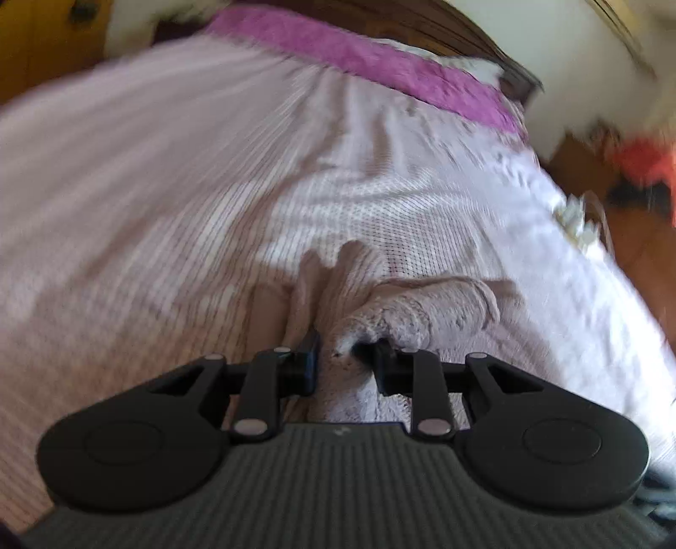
> What's the z-distance of the spot at 96,229 from the camera?
(A) 459 millimetres
(B) 297 millimetres
(C) 710 millimetres
(D) 192 millimetres
D
> Is the spot at 409,95 more in the foreground than the spot at 539,102?
(A) No
(B) Yes
B
> What's the z-distance of the spot at 178,298 from the camera?
(A) 184 millimetres
(B) 403 millimetres
A
> the spot at 251,290 or the spot at 112,338 nearer to camera
(A) the spot at 112,338
(B) the spot at 251,290
A
> what depth is the spot at 187,277 at
(A) 199 millimetres
(B) 287 millimetres
(C) 412 millimetres
(D) 138 millimetres
A
> What is the direct line distance between the spot at 178,298 and the spot at 539,102?
(A) 11902 millimetres
(B) 5519 millimetres
(C) 25665 millimetres
(D) 2560 millimetres
D
> Estimate the true distance between the spot at 112,338 and the spot at 251,290.
(A) 101 millimetres
(B) 63 millimetres
A
> Distance, the spot at 96,229 to the spot at 187,277?
(A) 46 millimetres
(B) 95 millimetres
B
